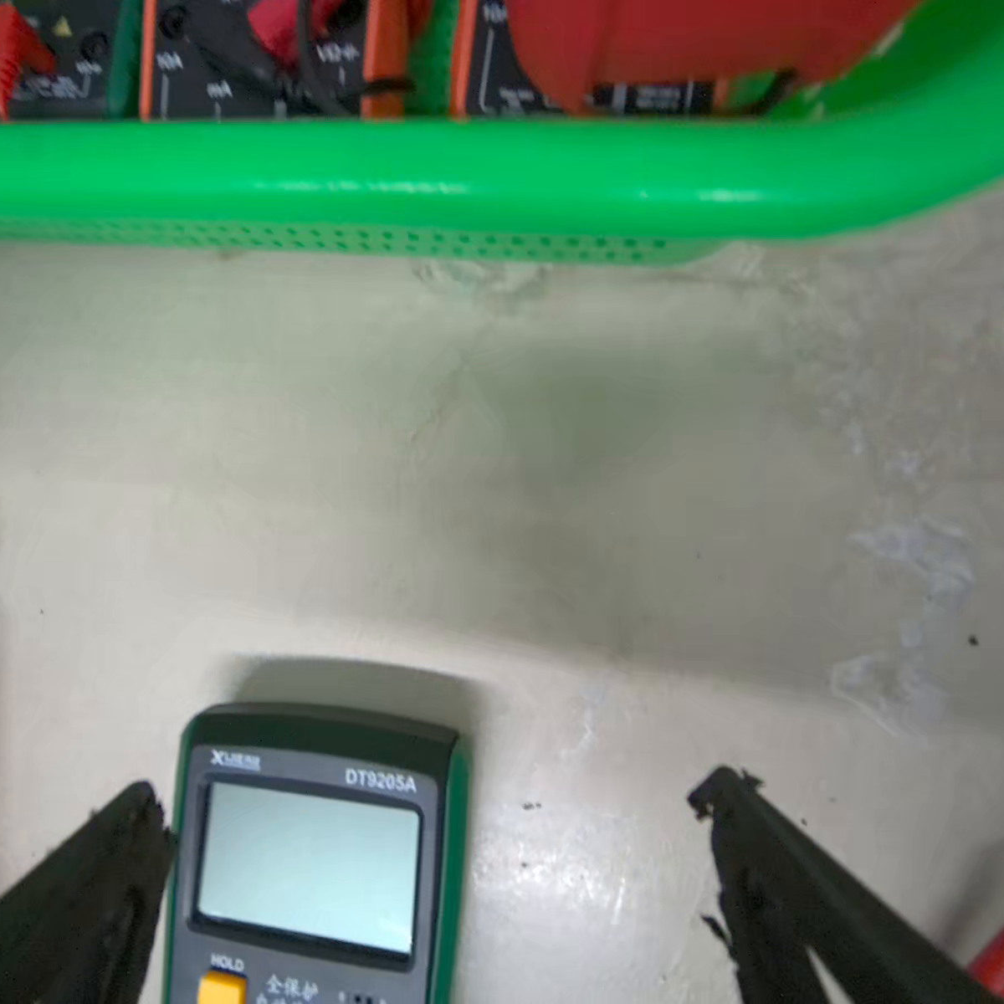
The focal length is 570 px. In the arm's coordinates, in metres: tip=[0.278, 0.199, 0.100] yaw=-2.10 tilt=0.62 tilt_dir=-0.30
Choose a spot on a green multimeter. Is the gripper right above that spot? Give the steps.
Green multimeter: at (313, 868)
Spot straight below the gripper: (482, 710)
Gap right in the picture ≈ -0.045 m
Gap up in the picture ≈ -0.037 m
Picture right, in the arm's axes = (cos(yaw), sin(yaw)) = (cos(-2.10), sin(-2.10)) = (-0.505, -0.863)
Picture up, in the arm's axes = (-sin(yaw), cos(yaw)) = (0.863, -0.505)
Move = gap right × picture right + gap up × picture up = -0.045 × (-0.505, -0.863) + (-0.037) × (0.863, -0.505) = (-0.009, 0.058) m
Target = tip + move = (0.278, 0.199) + (-0.009, 0.058) = (0.269, 0.257) m
Length of the move = √((-0.009)² + 0.058²) = 0.059 m
Lined up (within 0.02 m)? 0.059 ≥ 0.02, so no
